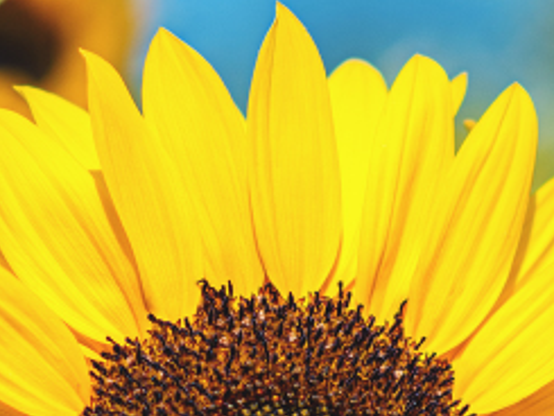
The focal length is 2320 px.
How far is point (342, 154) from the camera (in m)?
0.353
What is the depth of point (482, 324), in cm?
35.7
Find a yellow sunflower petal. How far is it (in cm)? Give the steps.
Position in the image: (292, 159)
Edge pixels: (286, 7), (301, 290)
Apparent size = √((301 − 286)² + (290 − 7)²) = 283 px
Physical size ≈ 4.2 cm
Depth = focal length × physical size ÷ apparent size = 2320 × 4.2 ÷ 283 = 34.4 cm
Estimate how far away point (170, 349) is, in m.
0.357
